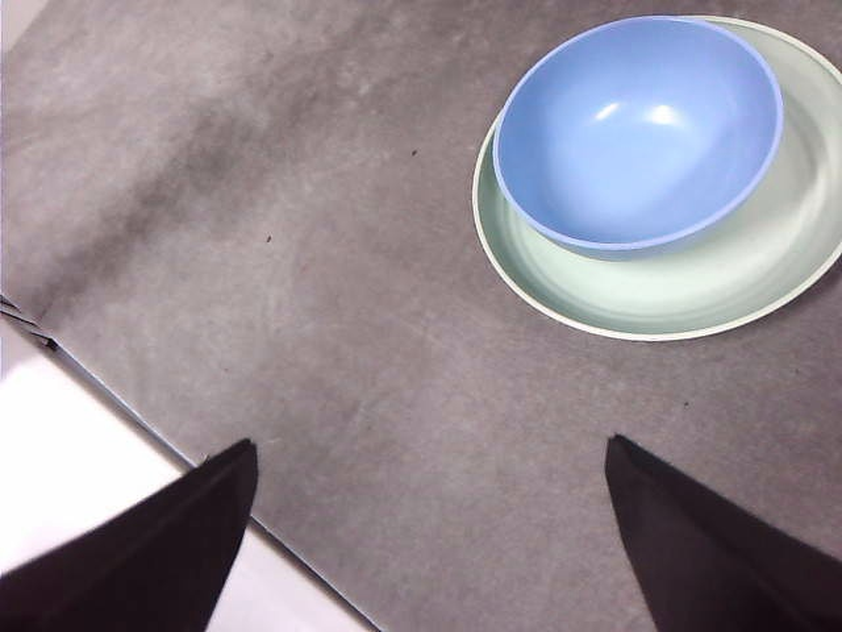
pixel of the bowl:
(632, 124)
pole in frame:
false
